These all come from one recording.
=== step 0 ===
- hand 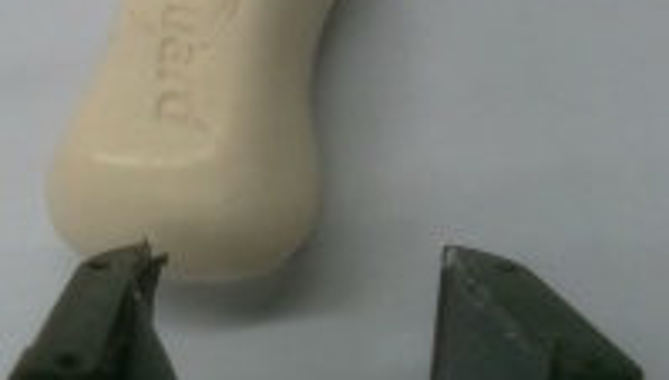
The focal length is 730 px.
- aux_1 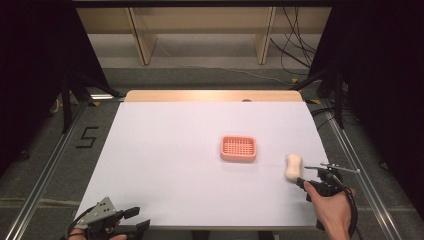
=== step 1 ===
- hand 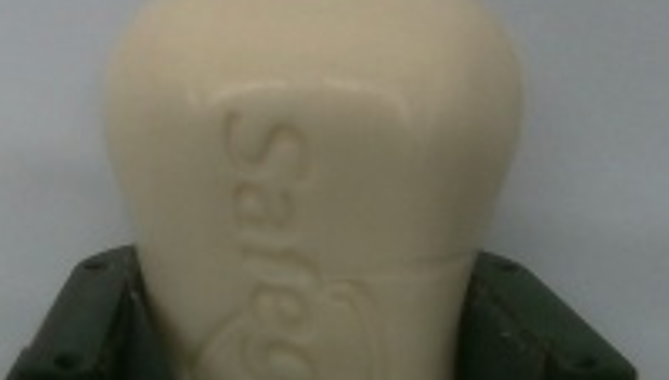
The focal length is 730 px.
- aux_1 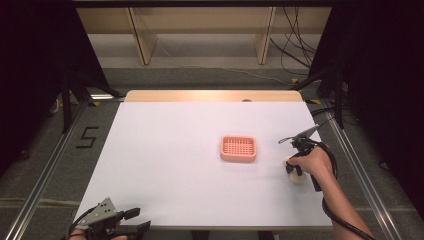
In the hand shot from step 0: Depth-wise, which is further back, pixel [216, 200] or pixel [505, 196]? pixel [505, 196]
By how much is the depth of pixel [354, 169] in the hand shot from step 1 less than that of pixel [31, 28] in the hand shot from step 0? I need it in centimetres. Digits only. 9.5
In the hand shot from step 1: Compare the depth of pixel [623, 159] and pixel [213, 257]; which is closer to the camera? pixel [213, 257]
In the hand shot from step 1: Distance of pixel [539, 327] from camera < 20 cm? yes
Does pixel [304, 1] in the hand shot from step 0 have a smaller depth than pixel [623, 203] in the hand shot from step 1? no
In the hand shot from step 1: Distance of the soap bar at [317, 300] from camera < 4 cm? no
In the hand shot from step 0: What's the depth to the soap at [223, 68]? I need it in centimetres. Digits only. 13.9
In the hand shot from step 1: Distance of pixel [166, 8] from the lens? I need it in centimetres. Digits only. 8.7
